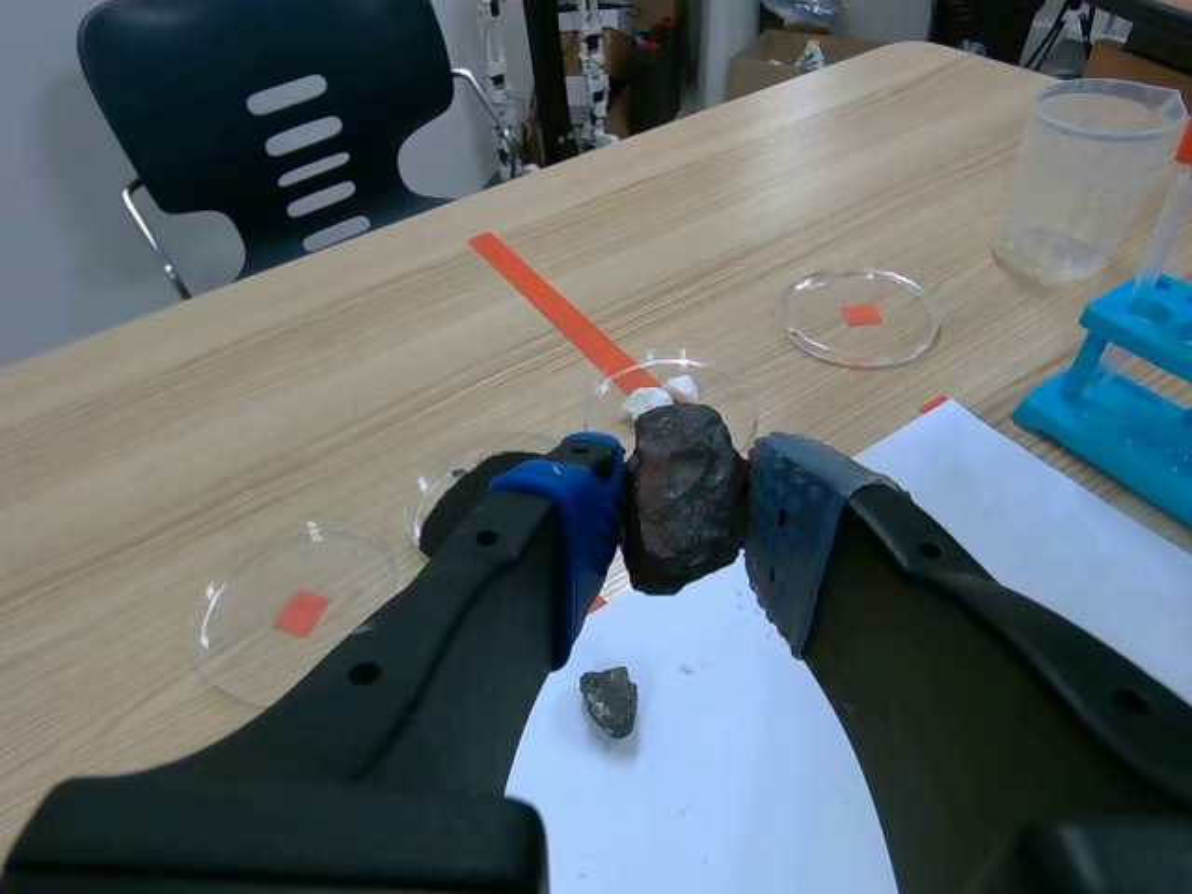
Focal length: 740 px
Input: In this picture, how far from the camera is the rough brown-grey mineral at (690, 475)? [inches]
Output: 5 inches
